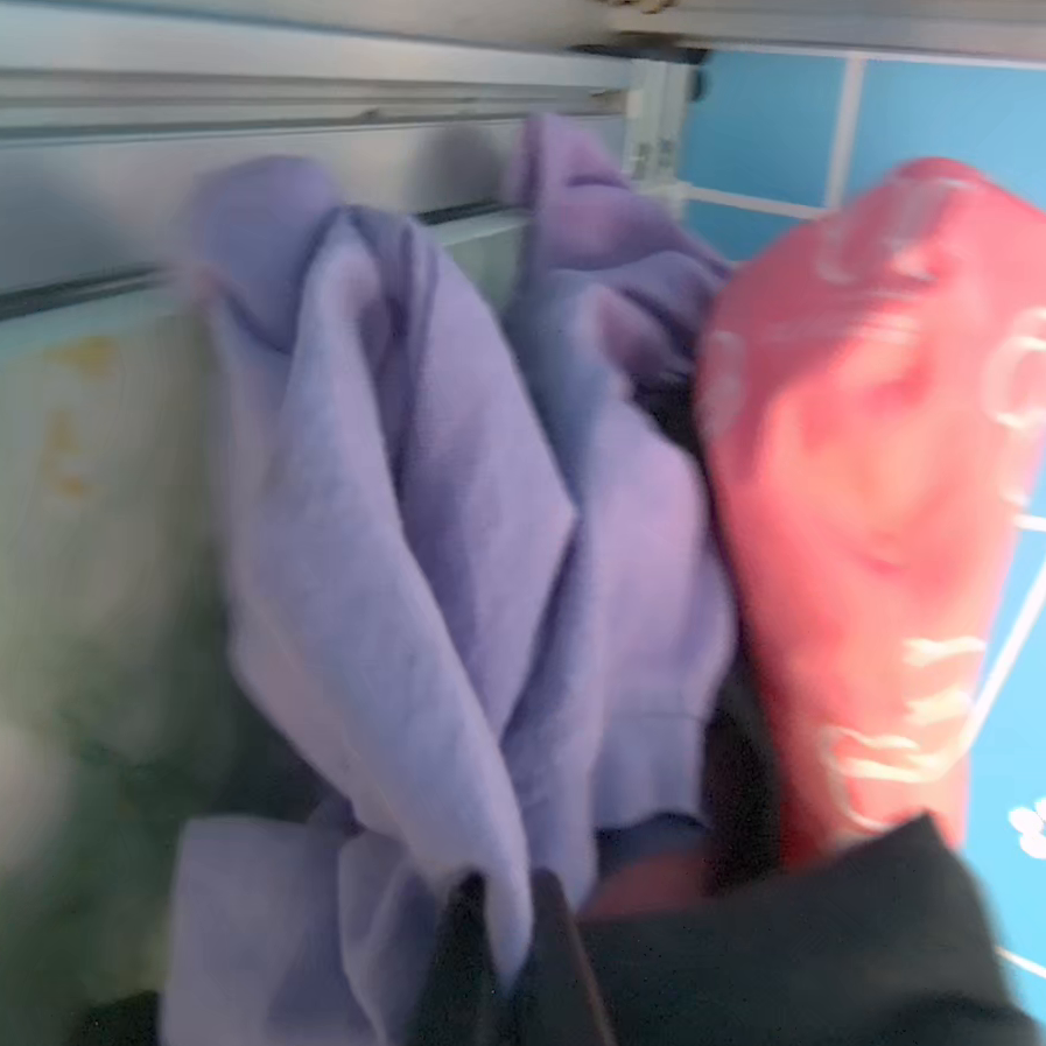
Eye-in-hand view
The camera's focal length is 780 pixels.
the pink cloth @ (892, 335) how wide Answer: 65 millimeters
Is the lilac cloth @ (559, 680) farther from the camera than the pink cloth @ (892, 335), or is it the other way around? Answer: the pink cloth
